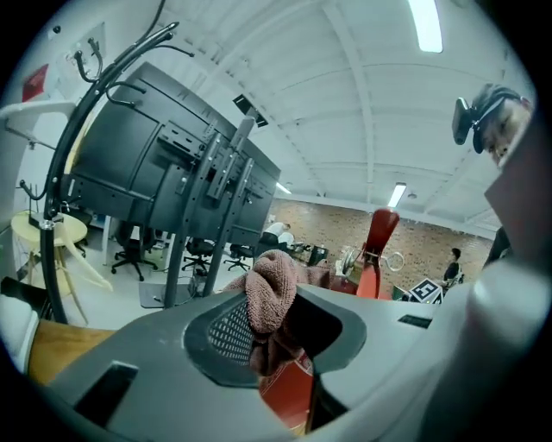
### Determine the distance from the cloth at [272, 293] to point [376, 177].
about 342 cm

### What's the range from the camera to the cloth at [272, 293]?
about 8 cm

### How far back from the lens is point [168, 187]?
about 47 cm

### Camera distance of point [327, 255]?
about 367 cm

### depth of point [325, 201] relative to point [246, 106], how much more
about 353 cm

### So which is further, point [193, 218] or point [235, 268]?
point [235, 268]

